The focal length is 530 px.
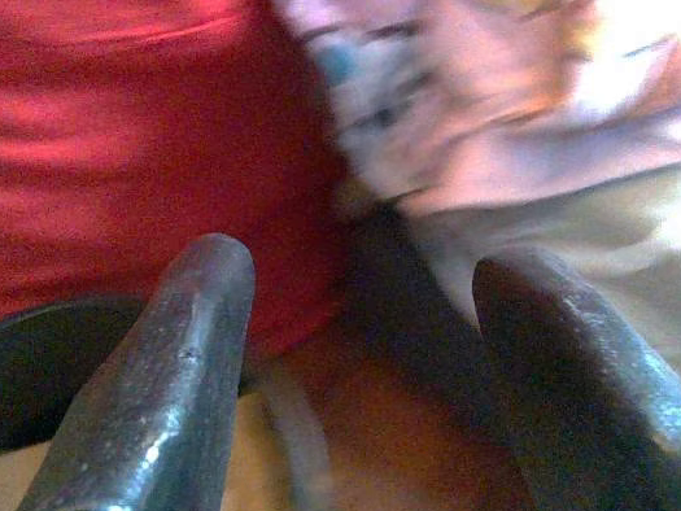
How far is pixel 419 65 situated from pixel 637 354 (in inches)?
11.86

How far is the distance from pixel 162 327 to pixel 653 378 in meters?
0.060

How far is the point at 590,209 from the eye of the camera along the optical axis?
13.40 inches

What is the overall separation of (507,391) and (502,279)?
0.019m

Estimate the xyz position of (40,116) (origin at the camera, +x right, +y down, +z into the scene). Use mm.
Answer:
(-168, -78, 283)

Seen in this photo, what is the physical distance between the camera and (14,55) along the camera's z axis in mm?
249

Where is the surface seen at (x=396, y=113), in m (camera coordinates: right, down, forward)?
(0.038, -0.098, 0.360)

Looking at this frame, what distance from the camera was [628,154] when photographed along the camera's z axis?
0.297 m

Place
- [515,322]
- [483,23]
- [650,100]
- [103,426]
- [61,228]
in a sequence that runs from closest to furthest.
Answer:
[103,426] < [515,322] < [650,100] < [483,23] < [61,228]

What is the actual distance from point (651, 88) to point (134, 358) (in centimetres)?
27.7

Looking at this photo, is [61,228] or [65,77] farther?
[61,228]

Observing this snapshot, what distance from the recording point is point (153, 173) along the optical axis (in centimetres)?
36.7

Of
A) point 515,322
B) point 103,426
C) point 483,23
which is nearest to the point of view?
point 103,426

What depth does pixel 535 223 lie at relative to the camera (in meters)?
0.376

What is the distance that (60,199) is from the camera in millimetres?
334

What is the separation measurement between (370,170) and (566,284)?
352 mm

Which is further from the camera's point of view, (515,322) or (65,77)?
(65,77)

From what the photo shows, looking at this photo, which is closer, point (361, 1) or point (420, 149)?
point (361, 1)

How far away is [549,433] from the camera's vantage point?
7.5 cm

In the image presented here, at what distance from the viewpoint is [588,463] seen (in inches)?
2.58

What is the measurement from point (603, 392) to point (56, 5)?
281 millimetres

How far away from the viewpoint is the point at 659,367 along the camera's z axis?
2.52 inches

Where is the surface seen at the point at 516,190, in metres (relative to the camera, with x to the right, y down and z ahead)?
(0.105, -0.039, 0.313)
